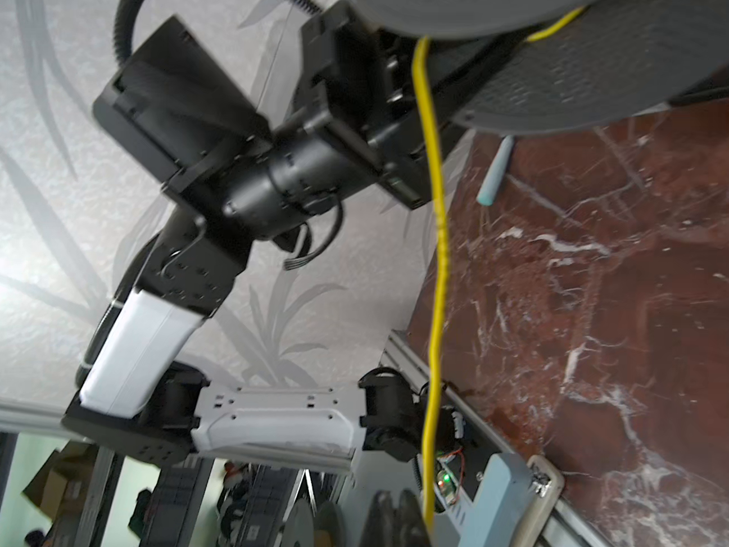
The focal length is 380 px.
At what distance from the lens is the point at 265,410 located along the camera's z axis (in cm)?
43.6

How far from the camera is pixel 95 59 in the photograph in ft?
2.053

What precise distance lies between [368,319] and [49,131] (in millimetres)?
606

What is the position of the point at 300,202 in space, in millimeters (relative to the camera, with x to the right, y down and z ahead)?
(-40, -41, 246)

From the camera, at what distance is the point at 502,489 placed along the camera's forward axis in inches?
13.46

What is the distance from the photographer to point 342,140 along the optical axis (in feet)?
0.637

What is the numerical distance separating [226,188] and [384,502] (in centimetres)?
21.9

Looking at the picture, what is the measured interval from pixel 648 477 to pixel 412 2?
35.9cm

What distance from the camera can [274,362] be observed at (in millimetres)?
784

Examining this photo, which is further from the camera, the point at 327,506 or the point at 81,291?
the point at 327,506

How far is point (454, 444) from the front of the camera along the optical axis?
0.498 metres

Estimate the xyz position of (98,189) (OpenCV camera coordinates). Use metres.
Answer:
(-0.430, -0.126, 0.656)

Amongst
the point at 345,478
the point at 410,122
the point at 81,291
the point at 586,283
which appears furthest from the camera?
the point at 345,478

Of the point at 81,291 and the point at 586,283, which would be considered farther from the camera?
the point at 81,291

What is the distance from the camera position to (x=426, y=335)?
0.686 meters

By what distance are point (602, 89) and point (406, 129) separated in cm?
8.5

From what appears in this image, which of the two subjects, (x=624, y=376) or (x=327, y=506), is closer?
(x=624, y=376)

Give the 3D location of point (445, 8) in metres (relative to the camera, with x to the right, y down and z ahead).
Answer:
(0.028, -0.083, 0.129)

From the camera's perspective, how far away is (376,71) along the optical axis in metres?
0.202

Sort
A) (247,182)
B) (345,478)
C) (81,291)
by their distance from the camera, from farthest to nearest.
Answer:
(345,478)
(81,291)
(247,182)

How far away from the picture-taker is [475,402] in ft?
1.672

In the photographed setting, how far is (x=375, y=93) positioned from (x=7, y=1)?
69.7 centimetres

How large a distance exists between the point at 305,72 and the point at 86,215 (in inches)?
24.65
